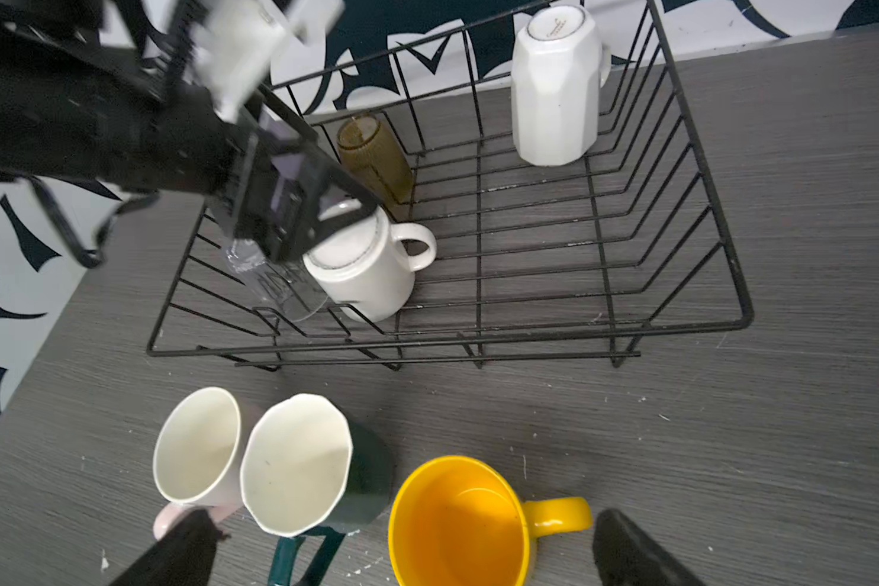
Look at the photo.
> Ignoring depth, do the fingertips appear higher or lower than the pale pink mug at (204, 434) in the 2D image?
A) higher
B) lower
B
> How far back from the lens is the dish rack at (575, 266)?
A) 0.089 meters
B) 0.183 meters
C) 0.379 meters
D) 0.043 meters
C
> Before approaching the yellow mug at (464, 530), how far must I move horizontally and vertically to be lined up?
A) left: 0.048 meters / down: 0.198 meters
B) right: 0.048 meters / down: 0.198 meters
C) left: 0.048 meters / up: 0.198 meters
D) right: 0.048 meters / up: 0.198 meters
B
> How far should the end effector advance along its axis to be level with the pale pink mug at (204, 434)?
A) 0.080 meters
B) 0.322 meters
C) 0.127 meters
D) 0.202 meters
D
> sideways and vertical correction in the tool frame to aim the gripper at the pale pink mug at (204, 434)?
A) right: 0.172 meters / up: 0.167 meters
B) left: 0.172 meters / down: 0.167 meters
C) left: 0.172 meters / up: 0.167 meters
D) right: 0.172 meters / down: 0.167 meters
B
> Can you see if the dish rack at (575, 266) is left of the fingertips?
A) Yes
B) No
B
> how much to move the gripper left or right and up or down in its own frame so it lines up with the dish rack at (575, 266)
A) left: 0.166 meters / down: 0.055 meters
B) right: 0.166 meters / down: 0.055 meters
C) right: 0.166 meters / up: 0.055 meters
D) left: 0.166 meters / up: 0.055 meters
B
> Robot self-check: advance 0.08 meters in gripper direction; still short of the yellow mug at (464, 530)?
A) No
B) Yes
B
